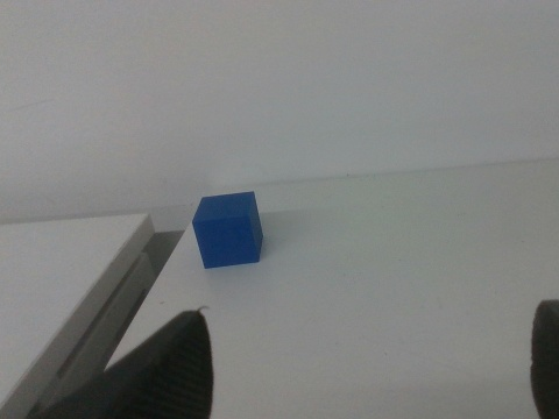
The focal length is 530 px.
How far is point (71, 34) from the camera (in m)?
0.564
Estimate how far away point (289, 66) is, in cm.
58.1
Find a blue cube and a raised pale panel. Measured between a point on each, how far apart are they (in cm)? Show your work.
Blue cube: pixel (228, 228), depth ≈ 46.7 cm
Raised pale panel: pixel (87, 296), depth ≈ 46.2 cm
Difference in the image plane ≈ 13.4 cm
Depth difference = 46.7 - 46.2 = 0.5 cm
Distance = sqrt(difference in the image plane^2 + depth difference^2) = sqrt(13.4^2 + 0.5^2) = 13.4 cm
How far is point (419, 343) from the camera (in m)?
0.374
